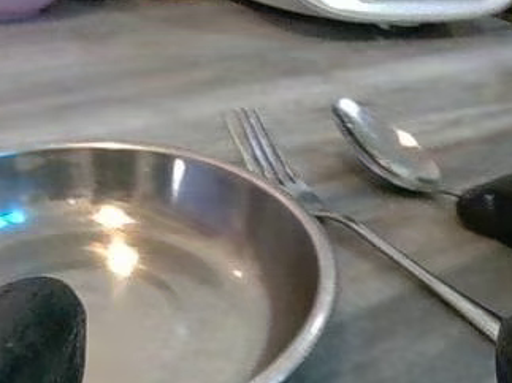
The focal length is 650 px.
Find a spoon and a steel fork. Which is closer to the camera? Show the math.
Spoon: pixel (390, 154), depth ≈ 31.0 cm
Steel fork: pixel (252, 141), depth ≈ 34.5 cm
Compare the depths: 31.0 < 34.5
Answer: spoon
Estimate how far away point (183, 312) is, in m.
0.217
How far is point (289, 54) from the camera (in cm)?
48.3
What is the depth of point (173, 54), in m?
0.467
